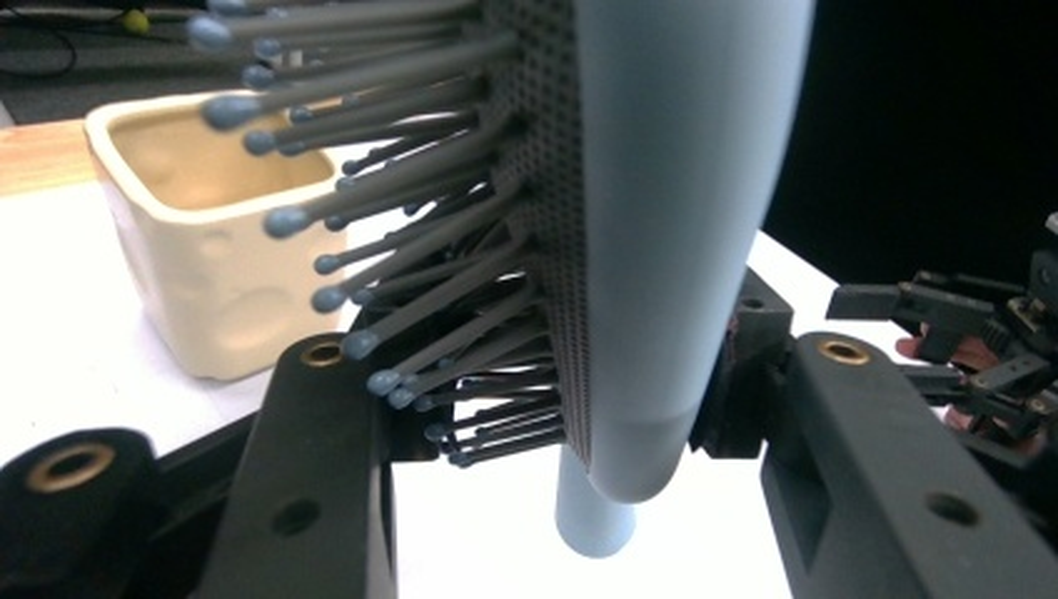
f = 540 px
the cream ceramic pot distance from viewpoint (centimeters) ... 26.3
